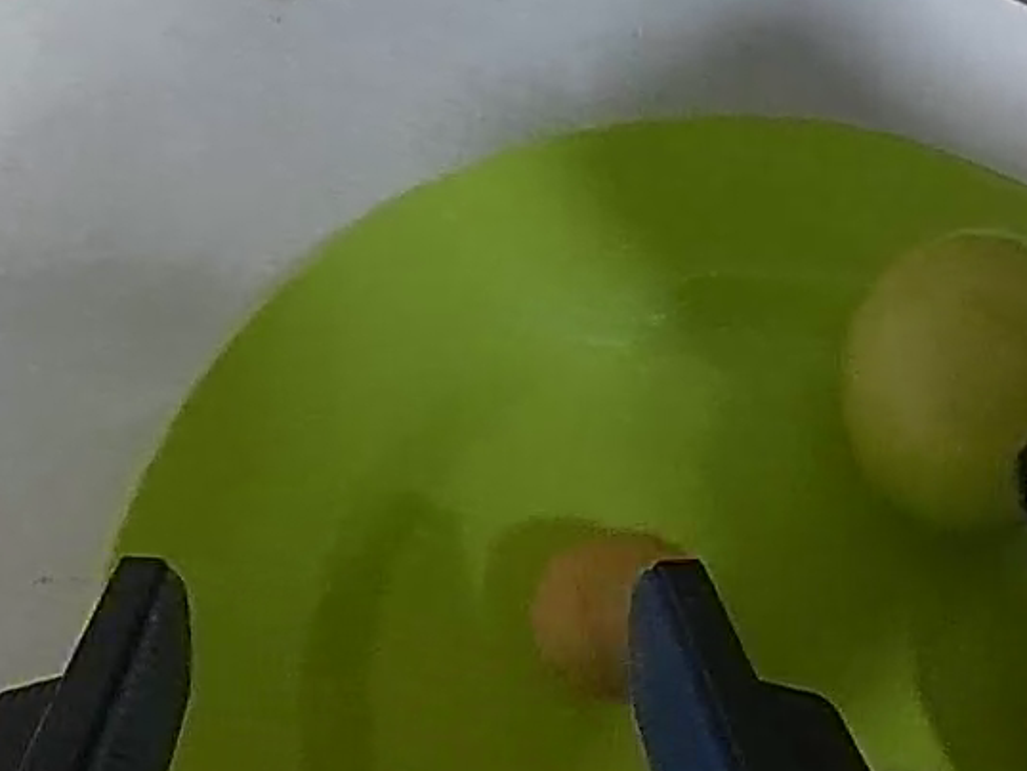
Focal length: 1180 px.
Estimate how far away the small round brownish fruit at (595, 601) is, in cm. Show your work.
Real size ≈ 2.5 cm
Opposite edges: (563, 681), (625, 531)
Size in the image = sqrt((625 - 563)^2 + (681 - 531)^2) = 162 px
Distance from the camera = focal length * real size / size in the image = 1180 * 2.5 / 162 = 18.2 cm
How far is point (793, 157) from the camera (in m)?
0.220
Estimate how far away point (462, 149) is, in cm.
25.1
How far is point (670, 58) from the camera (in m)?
0.267
